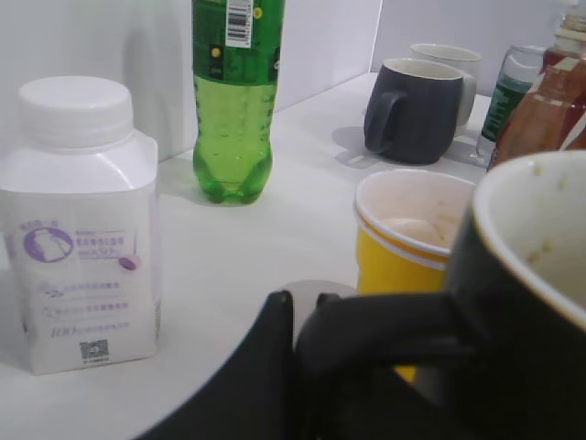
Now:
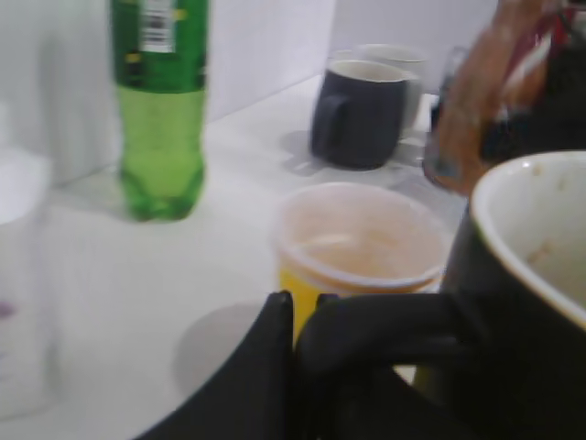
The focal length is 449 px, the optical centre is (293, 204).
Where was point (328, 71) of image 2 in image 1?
[384, 68]
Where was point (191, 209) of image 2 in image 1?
[257, 195]
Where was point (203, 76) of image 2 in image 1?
[276, 70]
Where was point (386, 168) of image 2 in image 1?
[440, 164]
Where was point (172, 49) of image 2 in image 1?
[249, 45]
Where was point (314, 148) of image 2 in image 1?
[368, 142]
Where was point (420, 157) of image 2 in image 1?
[473, 155]
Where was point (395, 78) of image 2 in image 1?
[451, 76]
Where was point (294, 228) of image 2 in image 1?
[370, 208]
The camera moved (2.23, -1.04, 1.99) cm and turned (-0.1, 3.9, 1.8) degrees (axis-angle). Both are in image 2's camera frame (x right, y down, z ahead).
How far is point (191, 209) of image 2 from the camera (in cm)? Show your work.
Match in image 1: (257, 195)
Lens distortion: small
Corrected for the turn = (257, 195) rotated by (0.1, -3.9, -1.8) degrees = (226, 196)
Shift in x = 226 − 191 = 35 px
Pixels from centre = 226 − 293 = -67 px
Depth = (focal length × move right − pixels from centre × move ahead) ÷ shift = (449 × 2.23 − (-67) × 1.99) ÷ 35 = (1001.27 − (-133.33)) ÷ 35 = 1134.6 ÷ 35 = 32.4 cm
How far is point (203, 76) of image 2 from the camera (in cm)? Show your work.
Match in image 1: (276, 70)
Lens distortion: small
Corrected for the turn = (276, 70) rotated by (0.1, -3.9, -1.8) degrees = (241, 70)
Shift in x = 241 − 203 = 38 px
Pixels from centre = 241 − 293 = -52 px
Depth = (focal length × move right − pixels from centre × move ahead) ÷ shift = (449 × 2.23 − (-52) × 1.99) ÷ 38 = (1001.27 − (-103.48)) ÷ 38 = 1104.75 ÷ 38 = 29.1 cm
